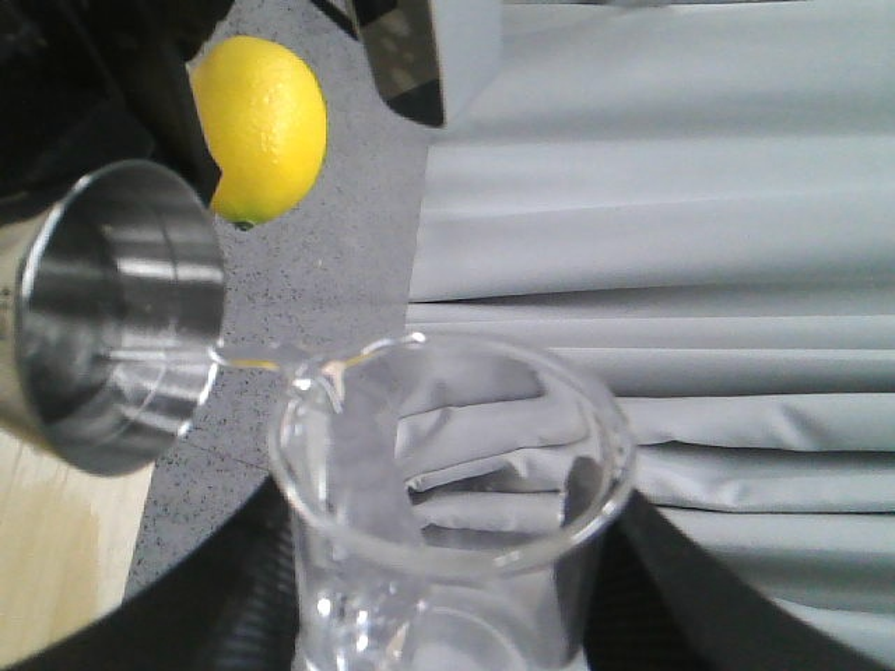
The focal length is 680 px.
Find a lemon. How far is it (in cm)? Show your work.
Position in the image: (259, 97)
Opposite edges: (249, 37), (278, 214)
Size in the image = sqrt((278 - 249)**2 + (214 - 37)**2) = 179 px
Physical size ~ 7.8 cm
Depth = focal length * physical size / size in the image = 680 * 7.8 / 179 = 29.6 cm
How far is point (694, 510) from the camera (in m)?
0.545
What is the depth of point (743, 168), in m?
0.689
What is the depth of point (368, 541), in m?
0.076
